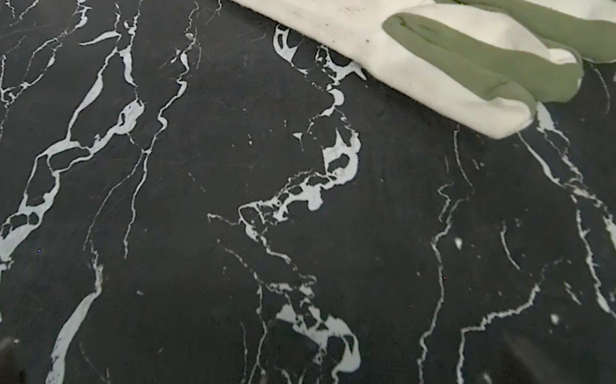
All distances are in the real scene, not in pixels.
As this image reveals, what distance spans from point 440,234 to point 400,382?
53 millimetres

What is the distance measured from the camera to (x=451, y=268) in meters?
0.190

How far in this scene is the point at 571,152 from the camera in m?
0.214

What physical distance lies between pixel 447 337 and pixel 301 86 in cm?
12.2

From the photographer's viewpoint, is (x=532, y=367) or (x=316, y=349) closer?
(x=532, y=367)

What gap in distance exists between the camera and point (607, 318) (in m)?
0.181

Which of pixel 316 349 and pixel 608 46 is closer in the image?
pixel 316 349

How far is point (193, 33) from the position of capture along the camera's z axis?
0.858 feet

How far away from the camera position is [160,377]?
6.88 inches

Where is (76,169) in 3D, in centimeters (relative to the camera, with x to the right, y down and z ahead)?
(-10.9, -1.0, 21.8)

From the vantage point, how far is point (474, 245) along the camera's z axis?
0.195 meters

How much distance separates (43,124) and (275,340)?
15.4 cm

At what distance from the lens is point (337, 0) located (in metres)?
0.259

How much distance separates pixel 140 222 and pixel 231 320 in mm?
56

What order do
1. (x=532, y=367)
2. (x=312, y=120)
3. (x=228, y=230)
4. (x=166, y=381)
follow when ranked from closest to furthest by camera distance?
(x=532, y=367)
(x=166, y=381)
(x=228, y=230)
(x=312, y=120)

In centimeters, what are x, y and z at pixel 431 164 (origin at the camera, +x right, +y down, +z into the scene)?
(5.2, -1.3, 21.3)

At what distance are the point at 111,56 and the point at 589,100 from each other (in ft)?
0.797

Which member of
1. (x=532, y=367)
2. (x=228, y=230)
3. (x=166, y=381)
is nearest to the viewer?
(x=532, y=367)

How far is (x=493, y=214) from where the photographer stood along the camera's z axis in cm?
20.1

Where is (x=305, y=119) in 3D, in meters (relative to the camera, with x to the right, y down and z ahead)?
(-0.002, -0.034, 0.228)

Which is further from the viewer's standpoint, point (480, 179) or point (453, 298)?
point (480, 179)

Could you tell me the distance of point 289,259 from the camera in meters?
0.194

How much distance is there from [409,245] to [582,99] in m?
0.110
